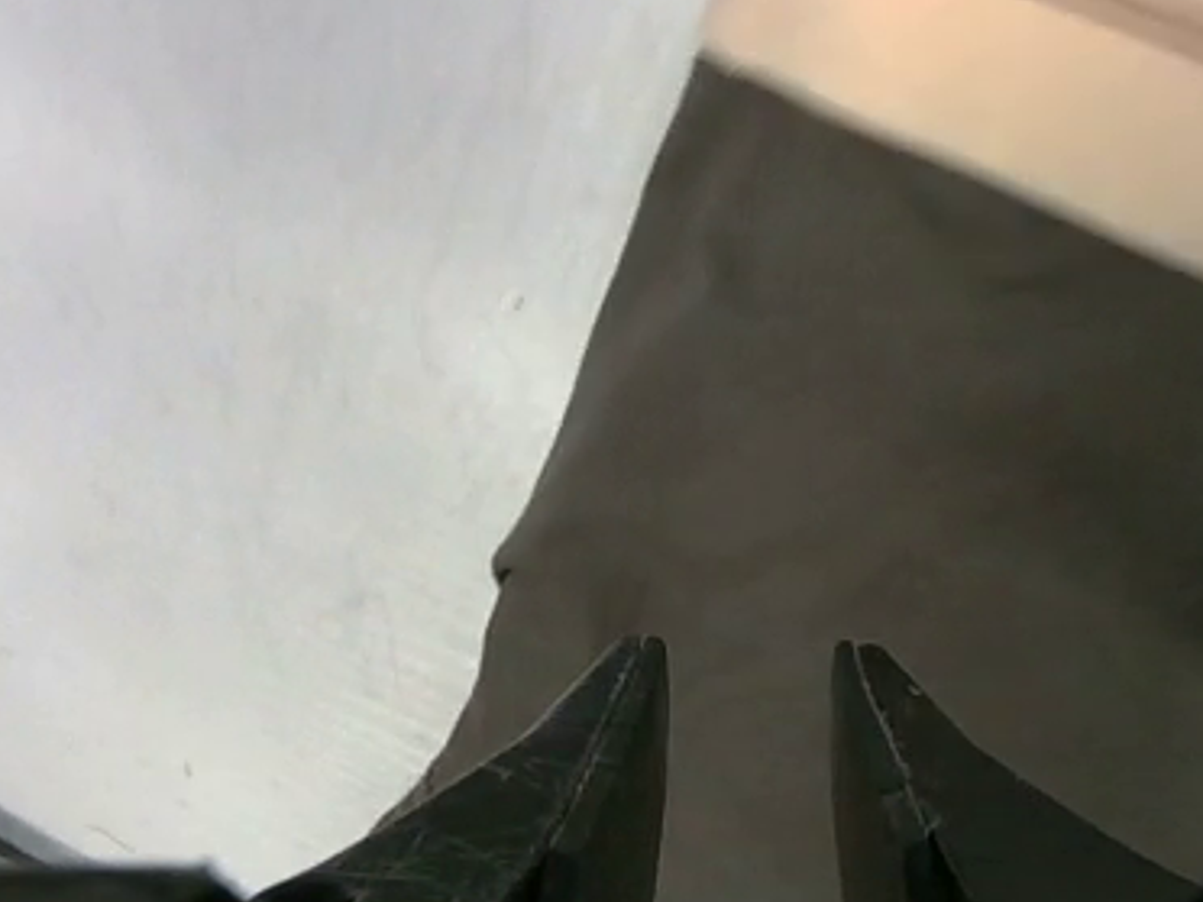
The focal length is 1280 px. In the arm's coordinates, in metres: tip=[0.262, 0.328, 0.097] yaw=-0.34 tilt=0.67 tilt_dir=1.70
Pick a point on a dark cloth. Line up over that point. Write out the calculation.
Dark cloth: pixel (1081, 460)
Where the gripper would land: (889, 470)
Gap right in the picture ≈ 0.033 m
Gap up in the picture ≈ 0.005 m
Picture right, in the arm's axes = (cos(yaw), sin(yaw)) = (cos(-0.34), sin(-0.34)) = (0.943, -0.333)
Picture up, in the arm's axes = (-sin(yaw), cos(yaw)) = (0.333, 0.943)
Move = gap right × picture right + gap up × picture up = 0.033 × (0.943, -0.333) + 0.005 × (0.333, 0.943) = (0.033, -0.006) m
Target = tip + move = (0.262, 0.328) + (0.033, -0.006) = (0.295, 0.322) m
Distance to move = √(0.033² + (-0.006)²) = 0.034 m
Already lined up (within 0.02 m)? 0.034 ≥ 0.02, so no
